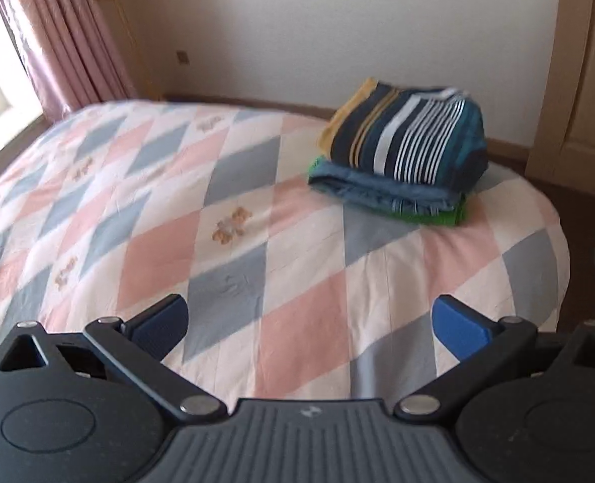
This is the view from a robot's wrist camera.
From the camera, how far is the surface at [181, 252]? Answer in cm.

58.2 cm

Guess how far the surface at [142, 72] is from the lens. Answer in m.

1.858 m

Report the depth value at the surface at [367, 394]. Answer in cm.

41.5 cm

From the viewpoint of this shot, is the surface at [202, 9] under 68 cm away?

no

